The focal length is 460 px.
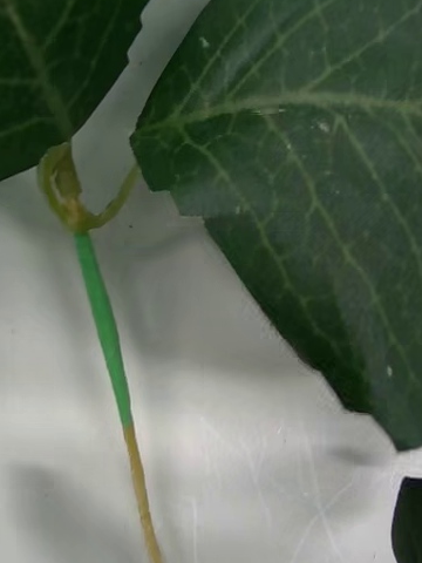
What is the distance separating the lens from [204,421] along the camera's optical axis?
11.5cm

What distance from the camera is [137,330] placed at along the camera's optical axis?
0.358ft

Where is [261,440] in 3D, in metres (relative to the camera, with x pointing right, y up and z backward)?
(0.012, -0.039, -0.116)

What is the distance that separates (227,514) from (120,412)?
40mm

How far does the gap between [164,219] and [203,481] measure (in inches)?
2.68

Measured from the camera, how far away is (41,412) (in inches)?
4.56

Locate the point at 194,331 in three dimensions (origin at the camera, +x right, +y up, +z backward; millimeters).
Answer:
(-4, -12, -109)

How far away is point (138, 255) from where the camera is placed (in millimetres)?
104

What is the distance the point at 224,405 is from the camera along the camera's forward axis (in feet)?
0.374

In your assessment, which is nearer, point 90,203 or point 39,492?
point 90,203

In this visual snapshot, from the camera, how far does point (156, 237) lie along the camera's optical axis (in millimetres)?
103

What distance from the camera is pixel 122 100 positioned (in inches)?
3.66

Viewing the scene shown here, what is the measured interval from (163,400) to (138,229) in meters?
0.043

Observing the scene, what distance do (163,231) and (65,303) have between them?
0.097 feet

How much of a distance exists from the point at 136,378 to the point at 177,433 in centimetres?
1.8

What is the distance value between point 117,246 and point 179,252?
0.014 metres

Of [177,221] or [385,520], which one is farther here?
[385,520]

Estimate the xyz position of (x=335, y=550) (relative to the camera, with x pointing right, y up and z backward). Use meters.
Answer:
(0.033, -0.070, -0.125)

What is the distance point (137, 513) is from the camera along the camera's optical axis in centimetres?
12.3

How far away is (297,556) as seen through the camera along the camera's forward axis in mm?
126
